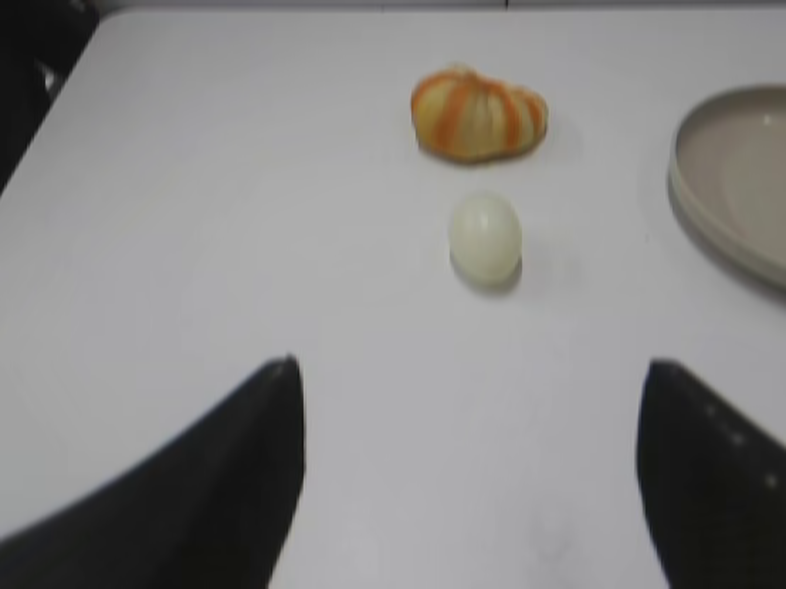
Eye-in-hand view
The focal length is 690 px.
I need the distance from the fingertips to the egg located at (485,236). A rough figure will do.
Around 0.31 m to the egg located at (485,236).
